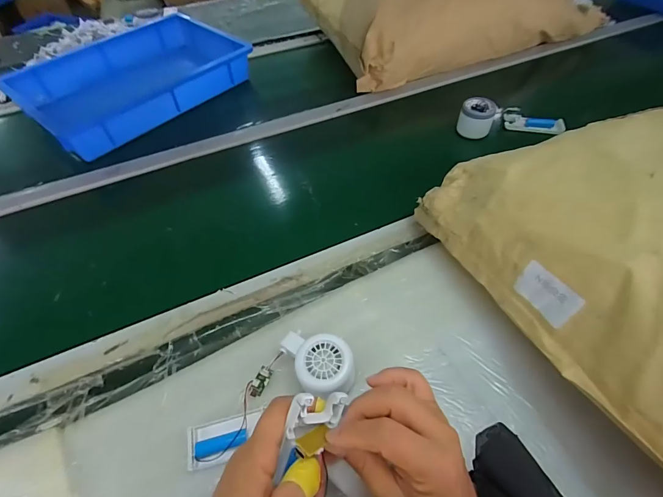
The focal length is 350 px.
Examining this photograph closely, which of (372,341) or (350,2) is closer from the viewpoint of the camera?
(372,341)

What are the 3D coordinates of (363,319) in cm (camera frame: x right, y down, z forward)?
(3.8, 8.3, 41.0)

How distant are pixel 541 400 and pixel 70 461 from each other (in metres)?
0.465

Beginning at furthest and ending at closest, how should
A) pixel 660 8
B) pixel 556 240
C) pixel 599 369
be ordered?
pixel 660 8
pixel 556 240
pixel 599 369

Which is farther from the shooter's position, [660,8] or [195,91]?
[660,8]

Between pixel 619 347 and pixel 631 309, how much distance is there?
33 millimetres

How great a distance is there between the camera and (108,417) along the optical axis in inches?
14.24

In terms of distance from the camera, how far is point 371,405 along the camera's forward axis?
0.242 m

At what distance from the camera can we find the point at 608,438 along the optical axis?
32.7 centimetres

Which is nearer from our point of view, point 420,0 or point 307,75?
point 420,0

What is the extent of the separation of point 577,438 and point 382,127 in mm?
669

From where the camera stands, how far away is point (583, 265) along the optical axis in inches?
12.42

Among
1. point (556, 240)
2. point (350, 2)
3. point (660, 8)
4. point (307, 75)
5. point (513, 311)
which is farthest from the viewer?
point (660, 8)

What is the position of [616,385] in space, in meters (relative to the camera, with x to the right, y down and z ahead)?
(0.237, 0.114, 0.290)

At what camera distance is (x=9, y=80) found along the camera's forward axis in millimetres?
690

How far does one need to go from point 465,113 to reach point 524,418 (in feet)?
1.658

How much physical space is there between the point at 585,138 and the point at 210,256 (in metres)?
0.482

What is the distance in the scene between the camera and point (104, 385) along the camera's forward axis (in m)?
0.386

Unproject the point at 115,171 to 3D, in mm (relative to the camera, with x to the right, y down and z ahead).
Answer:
(-382, -137, 620)

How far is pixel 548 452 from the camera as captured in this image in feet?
1.097

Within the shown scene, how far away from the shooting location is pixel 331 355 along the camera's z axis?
1.132ft

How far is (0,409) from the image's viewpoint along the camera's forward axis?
37.2cm

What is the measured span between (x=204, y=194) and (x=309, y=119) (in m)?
0.269
